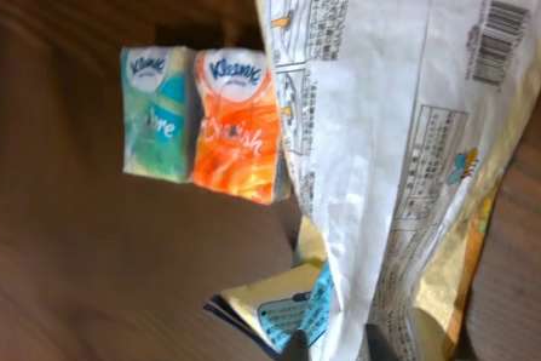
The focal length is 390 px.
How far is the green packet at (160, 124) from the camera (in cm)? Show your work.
Real span ≈ 7.0 cm
Endpoints: (159, 47), (162, 178)
Apparent span = √((162 - 159)² + (178 - 47)²) = 131 px
Depth = focal length · real span / apparent span = 390 · 7.0 / 131 = 20.8 cm
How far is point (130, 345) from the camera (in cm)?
31.8
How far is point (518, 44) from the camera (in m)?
0.130
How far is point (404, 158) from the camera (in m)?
0.131
